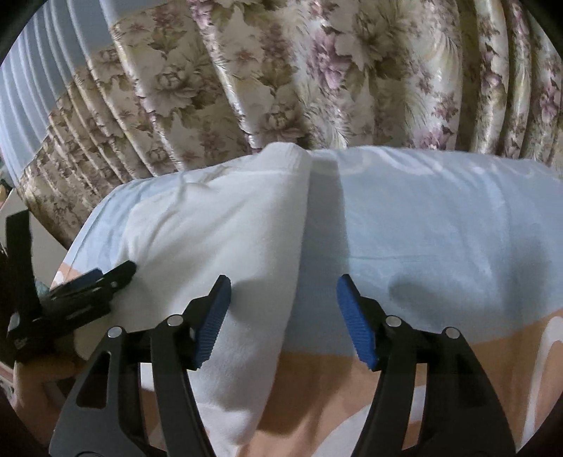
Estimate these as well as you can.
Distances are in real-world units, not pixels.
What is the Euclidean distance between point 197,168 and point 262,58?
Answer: 13.0 inches
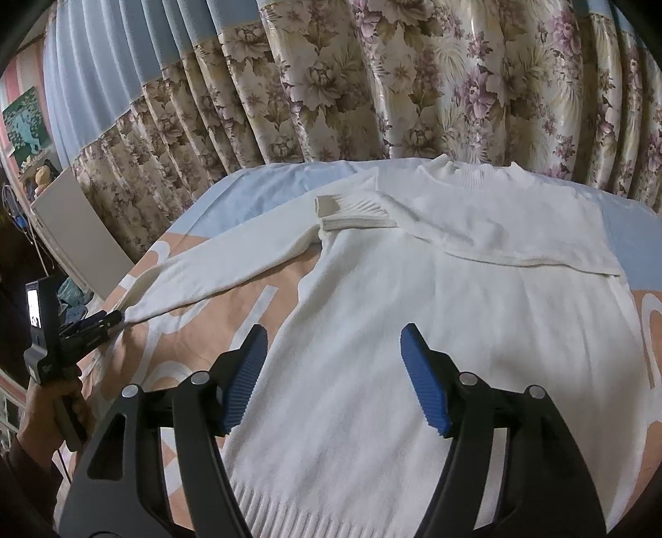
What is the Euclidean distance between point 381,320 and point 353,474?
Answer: 4.9 inches
